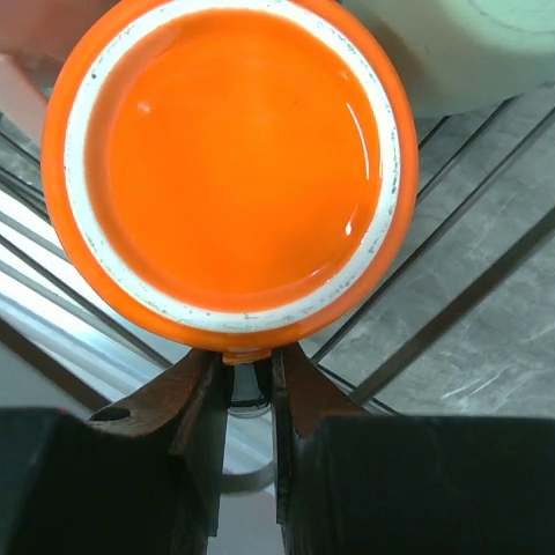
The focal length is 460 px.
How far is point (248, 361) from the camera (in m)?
0.118
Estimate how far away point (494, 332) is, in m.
0.254
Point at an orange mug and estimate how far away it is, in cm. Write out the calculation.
Position in the image: (230, 145)
Edge pixels: (43, 180), (415, 180)
Size in the image = 415 - 43 = 372 px
Physical size ≈ 7.9 cm
Depth = focal length · physical size / size in the image = 460 · 7.9 / 372 = 9.8 cm
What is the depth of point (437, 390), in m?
0.269
